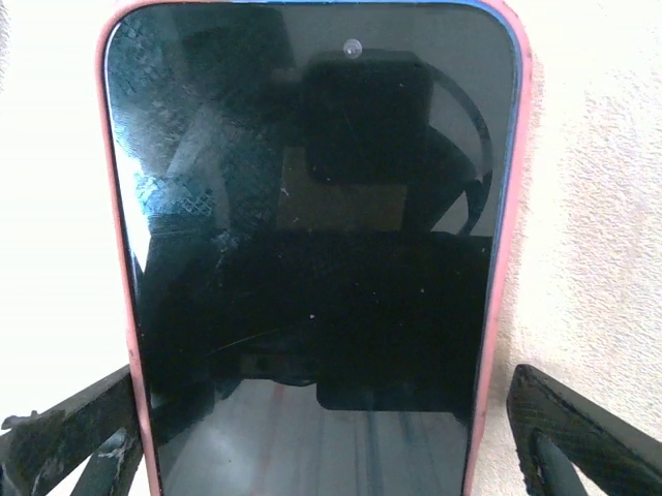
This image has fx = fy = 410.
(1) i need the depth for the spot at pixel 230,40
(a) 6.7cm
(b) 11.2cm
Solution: a
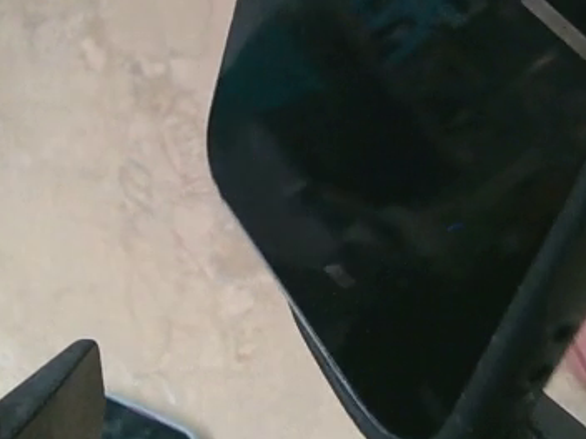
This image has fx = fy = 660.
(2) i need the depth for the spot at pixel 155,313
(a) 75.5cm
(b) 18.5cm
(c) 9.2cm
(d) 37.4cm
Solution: d
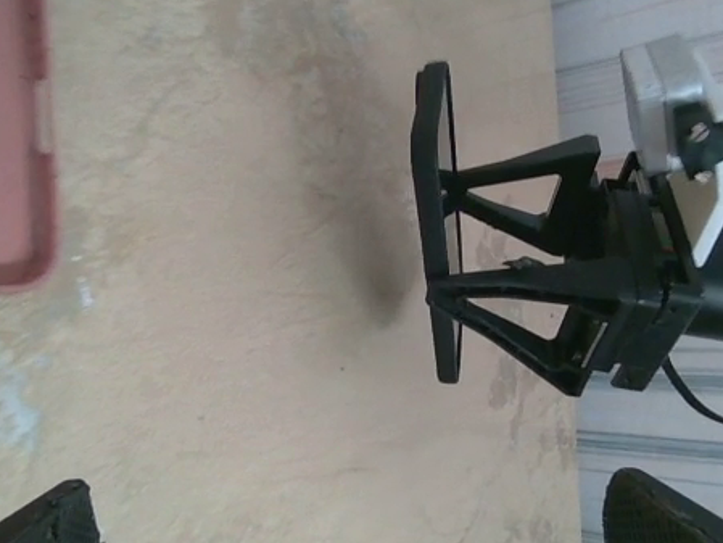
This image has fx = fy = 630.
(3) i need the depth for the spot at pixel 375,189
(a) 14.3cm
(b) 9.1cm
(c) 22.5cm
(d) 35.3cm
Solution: d
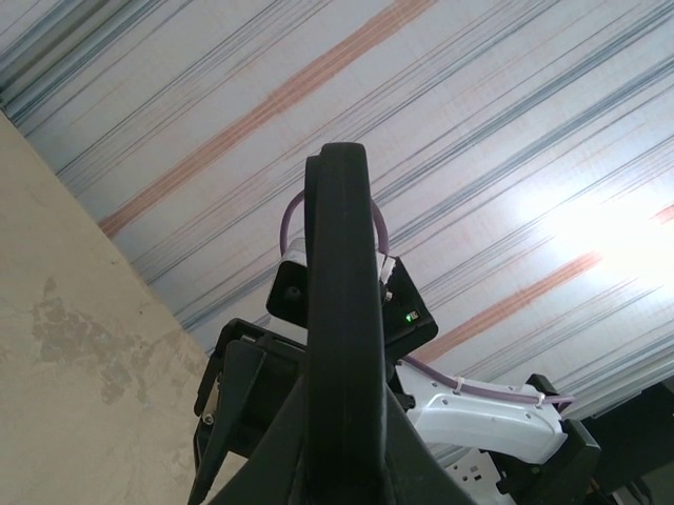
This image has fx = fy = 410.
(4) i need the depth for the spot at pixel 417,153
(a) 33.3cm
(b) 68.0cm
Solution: b
